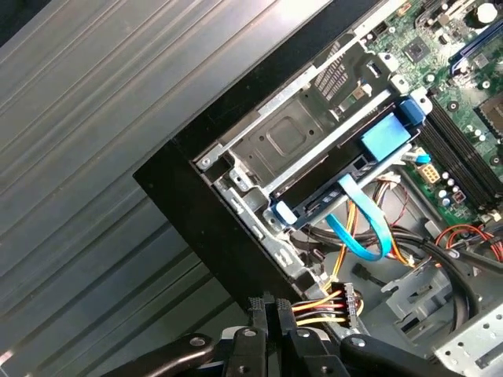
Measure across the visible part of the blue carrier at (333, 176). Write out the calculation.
True size ≈ 11.3 cm
Edge pixels: (279, 218), (421, 109)
Size in the image = √((421 − 279)² + (218 − 109)²) = 179 px
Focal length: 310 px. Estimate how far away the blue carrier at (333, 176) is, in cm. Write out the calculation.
Depth = focal length × true size / size in the image = 310 × 11.3 / 179 = 19.6 cm
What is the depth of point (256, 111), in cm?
19.5
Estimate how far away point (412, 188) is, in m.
0.35
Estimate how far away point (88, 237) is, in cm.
38.7
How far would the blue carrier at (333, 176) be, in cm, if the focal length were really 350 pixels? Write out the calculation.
Depth = focal length × true size / size in the image = 350 × 11.3 / 179 = 22.1 cm
